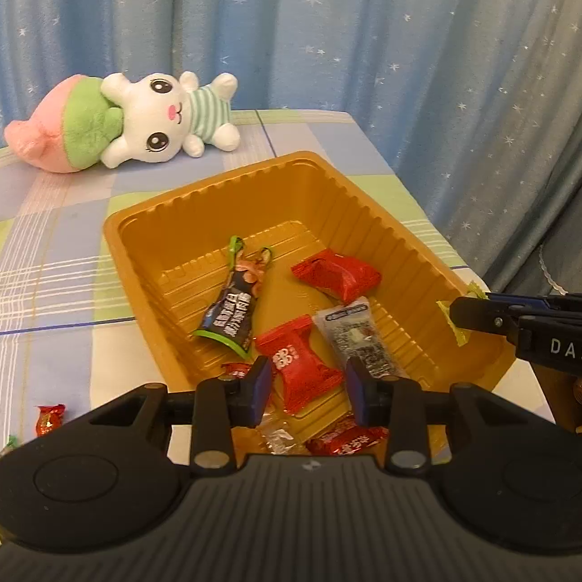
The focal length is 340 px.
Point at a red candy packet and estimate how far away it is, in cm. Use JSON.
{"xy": [297, 366], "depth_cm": 22.4}
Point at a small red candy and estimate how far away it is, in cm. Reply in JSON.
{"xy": [50, 418], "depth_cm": 17.2}
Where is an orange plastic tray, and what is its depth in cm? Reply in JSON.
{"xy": [212, 182], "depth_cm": 27.3}
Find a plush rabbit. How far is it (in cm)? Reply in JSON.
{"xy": [140, 119], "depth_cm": 33.9}
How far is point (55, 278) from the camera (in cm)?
26.3
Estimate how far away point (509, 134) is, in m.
0.85
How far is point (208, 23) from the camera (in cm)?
43.8
